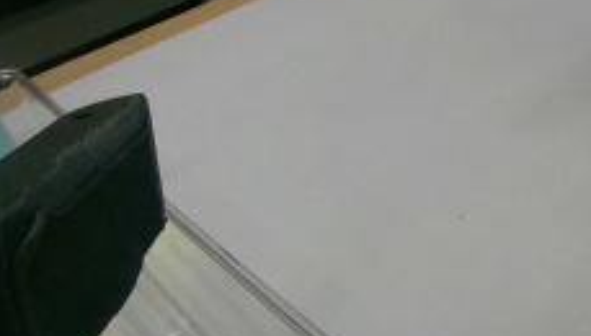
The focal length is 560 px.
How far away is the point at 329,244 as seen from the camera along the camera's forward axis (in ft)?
0.82

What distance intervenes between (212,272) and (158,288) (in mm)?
23

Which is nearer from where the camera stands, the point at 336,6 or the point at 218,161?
the point at 218,161

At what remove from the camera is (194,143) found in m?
0.34

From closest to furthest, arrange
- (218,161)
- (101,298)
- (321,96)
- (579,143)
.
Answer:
(101,298) < (579,143) < (218,161) < (321,96)

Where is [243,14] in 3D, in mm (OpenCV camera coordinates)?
(-44, -136, 501)

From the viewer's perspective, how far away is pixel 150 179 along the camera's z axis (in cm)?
9.5

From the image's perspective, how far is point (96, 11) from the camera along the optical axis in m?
1.79

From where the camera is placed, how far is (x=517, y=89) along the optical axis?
1.048 ft

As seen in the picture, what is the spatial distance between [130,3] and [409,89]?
167.1 centimetres

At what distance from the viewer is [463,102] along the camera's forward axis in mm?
320

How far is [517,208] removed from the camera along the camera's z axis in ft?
0.80

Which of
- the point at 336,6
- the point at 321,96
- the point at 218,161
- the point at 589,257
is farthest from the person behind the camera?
the point at 336,6

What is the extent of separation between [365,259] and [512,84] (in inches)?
6.38

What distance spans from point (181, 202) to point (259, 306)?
0.09 m

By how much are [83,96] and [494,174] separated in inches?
11.75

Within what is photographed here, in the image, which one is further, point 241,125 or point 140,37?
point 140,37

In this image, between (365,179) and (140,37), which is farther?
(140,37)

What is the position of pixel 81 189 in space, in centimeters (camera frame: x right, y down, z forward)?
(-2.8, 0.3, 7.9)

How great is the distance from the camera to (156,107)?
0.39 metres

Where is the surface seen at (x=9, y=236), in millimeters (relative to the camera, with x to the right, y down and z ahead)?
(-32, 8, 68)

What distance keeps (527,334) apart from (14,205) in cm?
17.7

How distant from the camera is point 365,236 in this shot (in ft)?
0.82
